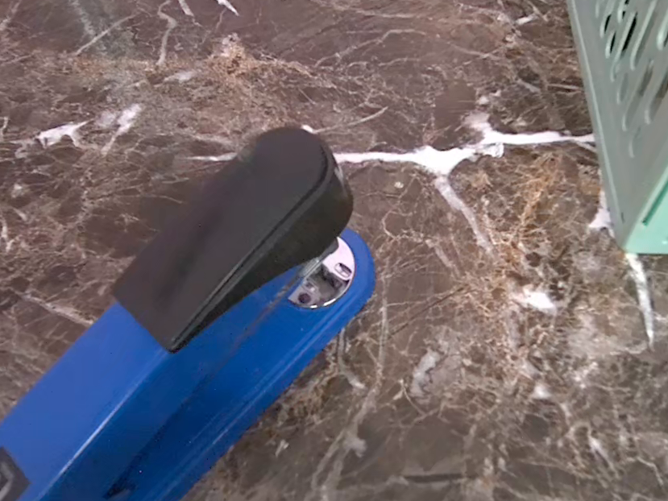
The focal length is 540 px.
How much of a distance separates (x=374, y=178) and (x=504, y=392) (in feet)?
0.308

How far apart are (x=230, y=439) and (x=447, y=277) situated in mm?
88

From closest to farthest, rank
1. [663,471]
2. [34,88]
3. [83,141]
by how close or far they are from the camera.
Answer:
[663,471] < [83,141] < [34,88]

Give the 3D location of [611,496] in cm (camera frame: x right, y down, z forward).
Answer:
(8.0, 6.7, 14.6)

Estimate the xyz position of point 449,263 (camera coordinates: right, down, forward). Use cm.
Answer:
(4.2, 0.5, 19.2)

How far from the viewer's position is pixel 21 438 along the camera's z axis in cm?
12.3

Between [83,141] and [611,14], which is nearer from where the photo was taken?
[611,14]

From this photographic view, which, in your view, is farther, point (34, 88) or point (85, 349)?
point (34, 88)

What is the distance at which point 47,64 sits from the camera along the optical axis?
0.278m

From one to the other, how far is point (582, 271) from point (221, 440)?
13.1 centimetres

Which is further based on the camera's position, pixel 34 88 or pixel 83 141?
pixel 34 88

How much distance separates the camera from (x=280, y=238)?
0.127 meters

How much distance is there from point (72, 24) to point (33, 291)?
5.89 inches

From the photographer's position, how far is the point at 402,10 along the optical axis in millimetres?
273

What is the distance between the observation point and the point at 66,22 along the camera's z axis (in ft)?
0.968

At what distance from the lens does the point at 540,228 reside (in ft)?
0.642

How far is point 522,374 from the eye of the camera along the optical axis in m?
0.168

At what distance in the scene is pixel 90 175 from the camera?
0.235 m

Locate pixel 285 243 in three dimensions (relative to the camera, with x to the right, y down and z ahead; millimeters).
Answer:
(-11, -1, 128)

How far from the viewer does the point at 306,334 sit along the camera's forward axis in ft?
0.562

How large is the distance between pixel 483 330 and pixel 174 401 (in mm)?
99

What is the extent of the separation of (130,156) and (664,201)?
20.4 centimetres

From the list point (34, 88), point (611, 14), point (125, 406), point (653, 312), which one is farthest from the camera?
point (34, 88)
